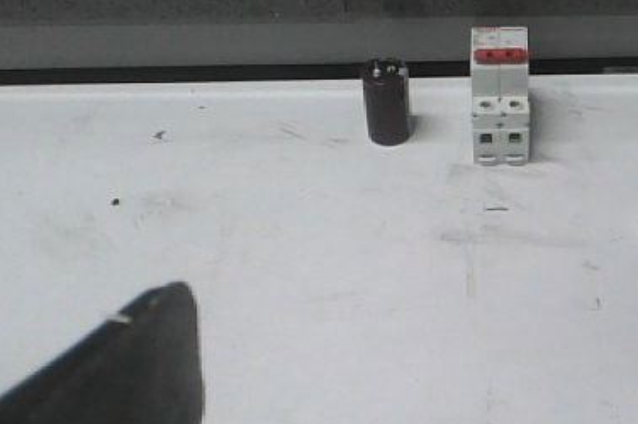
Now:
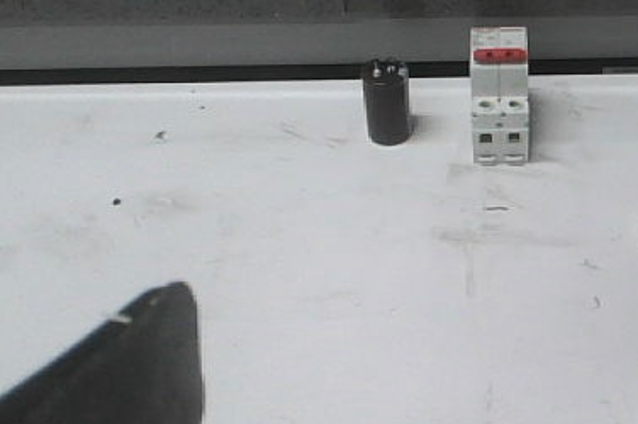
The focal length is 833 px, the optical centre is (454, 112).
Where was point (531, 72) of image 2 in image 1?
[532, 71]
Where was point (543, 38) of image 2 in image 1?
[544, 37]
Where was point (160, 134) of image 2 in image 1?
[159, 134]
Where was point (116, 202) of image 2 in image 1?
[115, 203]
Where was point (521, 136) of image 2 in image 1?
[522, 136]
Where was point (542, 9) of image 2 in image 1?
[542, 8]
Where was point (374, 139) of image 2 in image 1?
[374, 140]
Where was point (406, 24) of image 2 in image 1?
[406, 24]
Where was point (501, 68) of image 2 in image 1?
[501, 68]
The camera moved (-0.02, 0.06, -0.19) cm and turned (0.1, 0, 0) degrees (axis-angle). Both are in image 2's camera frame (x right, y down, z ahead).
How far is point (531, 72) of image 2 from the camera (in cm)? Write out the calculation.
In image 1: (532, 71)
Lens distortion: small
Corrected for the turn = (532, 71) rotated by (-0.1, 0, 0) degrees = (532, 72)
Shift in x = 532 - 531 = 1 px, too small to triangulate
Depth by eye ≈ 60.8 cm
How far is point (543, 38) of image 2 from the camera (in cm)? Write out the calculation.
In image 1: (544, 37)
Lens distortion: small
Corrected for the turn = (544, 37) rotated by (-0.1, 0, 0) degrees = (544, 38)
Shift in x = 544 - 543 = 1 px, too small to triangulate
Depth by eye ≈ 59.1 cm
